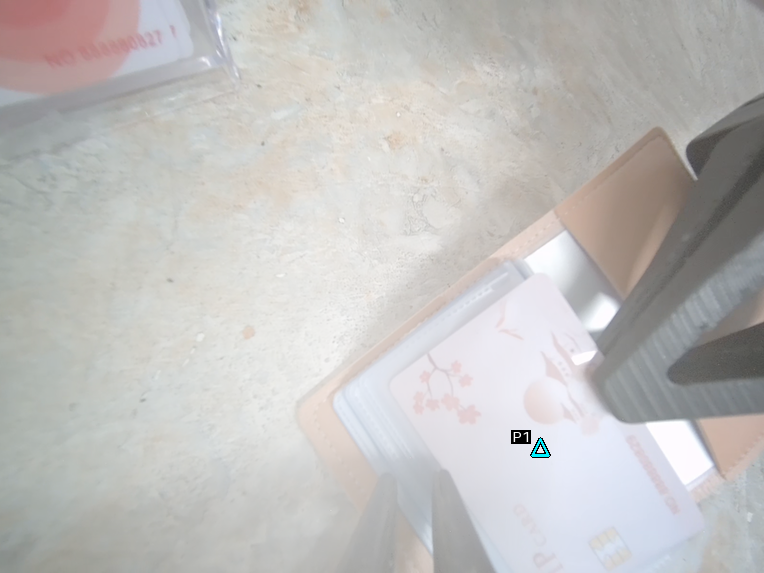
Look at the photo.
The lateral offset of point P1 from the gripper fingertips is three centimetres right.
